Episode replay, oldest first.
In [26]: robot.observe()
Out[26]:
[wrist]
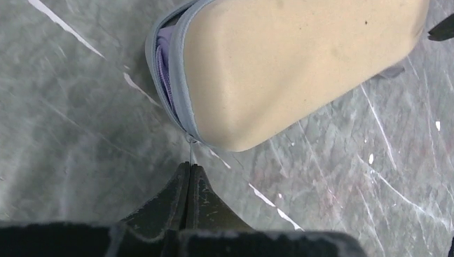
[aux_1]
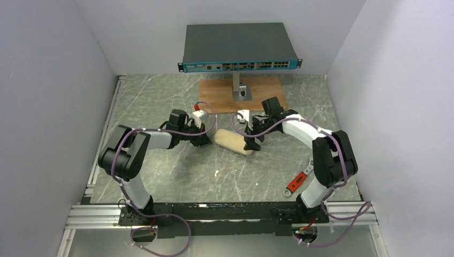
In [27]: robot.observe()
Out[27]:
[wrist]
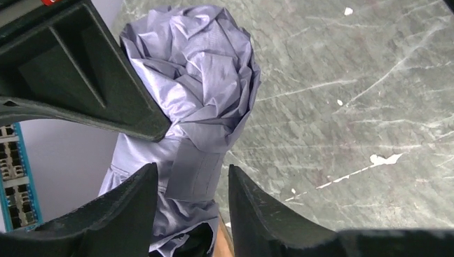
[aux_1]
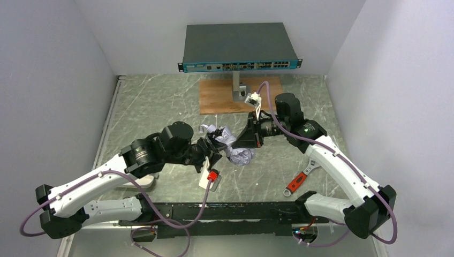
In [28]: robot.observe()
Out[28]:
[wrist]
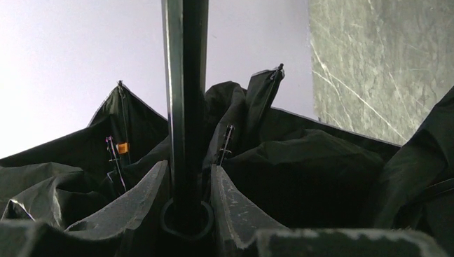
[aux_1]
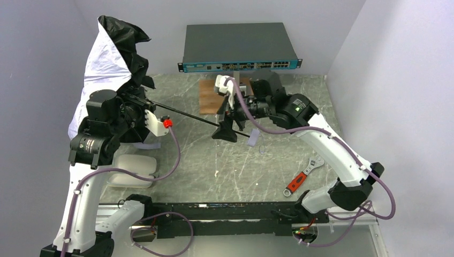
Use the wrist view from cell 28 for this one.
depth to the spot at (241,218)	0.08 metres
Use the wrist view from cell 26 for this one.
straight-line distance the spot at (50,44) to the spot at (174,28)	0.07 metres
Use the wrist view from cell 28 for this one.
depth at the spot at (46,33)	0.51 metres
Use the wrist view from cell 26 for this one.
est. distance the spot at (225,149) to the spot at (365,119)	0.16 metres
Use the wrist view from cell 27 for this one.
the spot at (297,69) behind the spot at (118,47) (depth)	0.26 metres
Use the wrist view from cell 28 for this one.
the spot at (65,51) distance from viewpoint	0.53 metres
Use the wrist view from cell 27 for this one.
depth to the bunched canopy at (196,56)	0.15 metres
